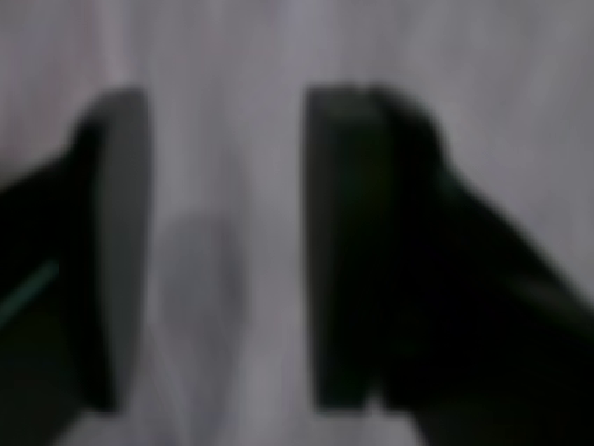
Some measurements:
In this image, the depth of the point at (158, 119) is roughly 13.8 centimeters.
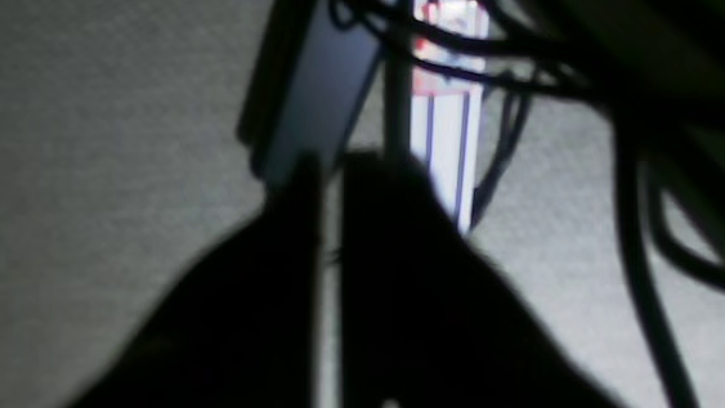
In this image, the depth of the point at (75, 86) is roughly 63.3 centimeters.
